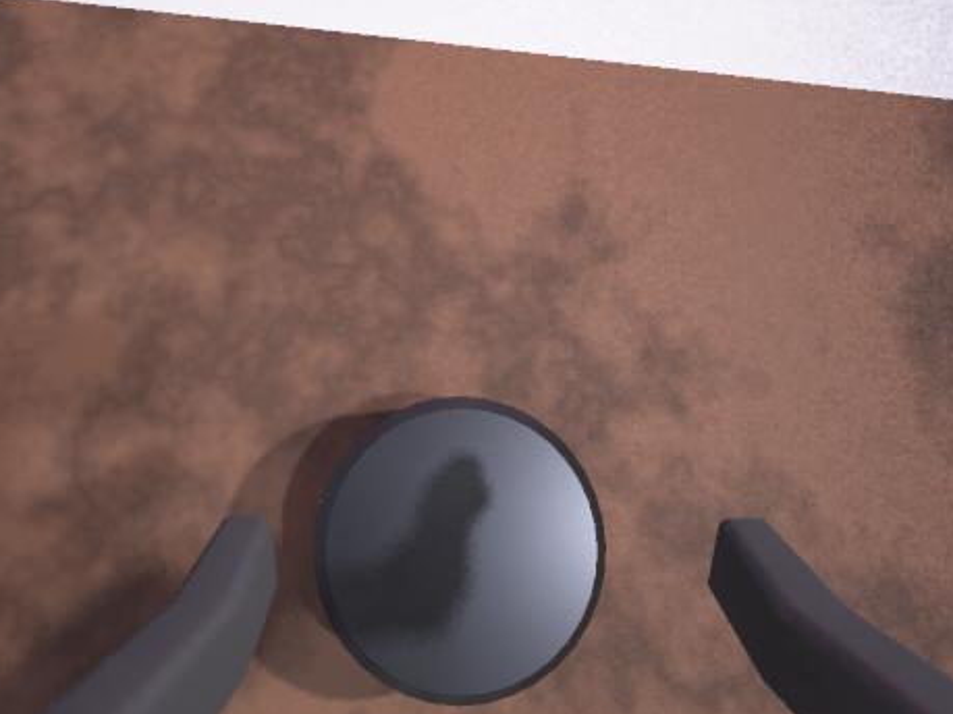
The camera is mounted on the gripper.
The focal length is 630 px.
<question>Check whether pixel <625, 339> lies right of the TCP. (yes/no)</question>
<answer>Yes</answer>
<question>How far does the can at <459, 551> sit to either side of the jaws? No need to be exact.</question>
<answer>Left by 3 millimeters</answer>
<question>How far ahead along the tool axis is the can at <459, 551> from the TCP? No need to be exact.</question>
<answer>About 59 millimeters</answer>
